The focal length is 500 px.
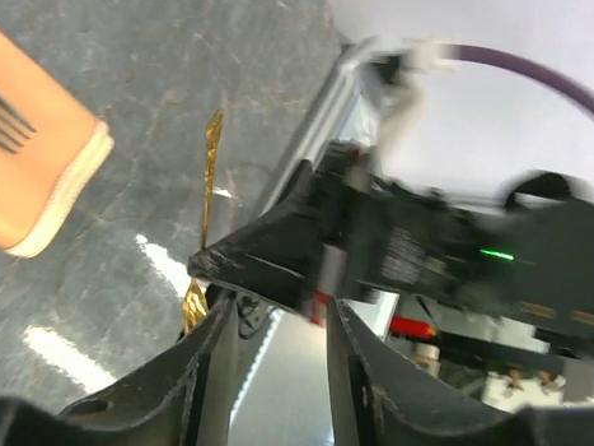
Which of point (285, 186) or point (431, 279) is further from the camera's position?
point (285, 186)

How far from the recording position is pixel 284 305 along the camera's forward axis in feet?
0.973

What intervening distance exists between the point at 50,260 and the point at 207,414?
10.12 inches

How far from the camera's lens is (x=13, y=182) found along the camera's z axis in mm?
248

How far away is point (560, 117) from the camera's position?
0.668 m

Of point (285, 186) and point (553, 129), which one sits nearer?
point (285, 186)

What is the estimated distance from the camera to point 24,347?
287 mm

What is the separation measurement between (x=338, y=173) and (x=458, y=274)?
0.084m

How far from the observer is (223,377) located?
0.313ft

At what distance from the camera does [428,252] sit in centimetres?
26.8

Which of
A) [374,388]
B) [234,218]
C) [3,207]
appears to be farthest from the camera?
[234,218]

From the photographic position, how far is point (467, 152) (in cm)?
77.4

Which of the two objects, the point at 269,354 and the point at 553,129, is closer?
the point at 269,354

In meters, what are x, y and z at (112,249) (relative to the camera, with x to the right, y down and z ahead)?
(-0.128, 0.018, 0.342)

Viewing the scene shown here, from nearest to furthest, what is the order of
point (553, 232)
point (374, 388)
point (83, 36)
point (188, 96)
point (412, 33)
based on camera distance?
point (374, 388) → point (553, 232) → point (83, 36) → point (188, 96) → point (412, 33)

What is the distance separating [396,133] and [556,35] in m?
0.447

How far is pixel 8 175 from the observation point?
24.5 cm

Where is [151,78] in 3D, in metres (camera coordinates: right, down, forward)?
(-0.103, -0.102, 0.356)

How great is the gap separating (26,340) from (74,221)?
0.253 feet

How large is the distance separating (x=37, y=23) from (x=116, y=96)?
0.216 feet

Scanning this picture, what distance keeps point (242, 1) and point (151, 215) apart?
21.0cm

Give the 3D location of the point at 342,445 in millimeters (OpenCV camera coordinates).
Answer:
(8, 40, 89)

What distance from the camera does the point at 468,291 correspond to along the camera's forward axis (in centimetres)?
27.0
